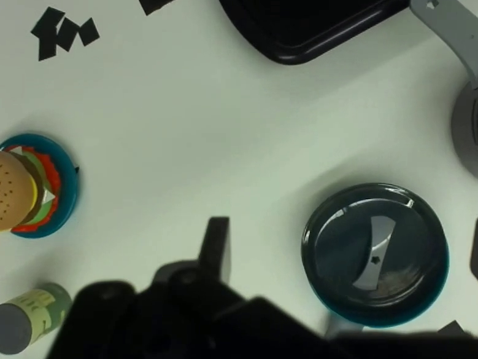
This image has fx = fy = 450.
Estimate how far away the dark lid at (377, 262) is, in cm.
35.6
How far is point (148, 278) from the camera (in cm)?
41.9
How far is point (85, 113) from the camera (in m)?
0.421
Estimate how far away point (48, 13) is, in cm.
42.3
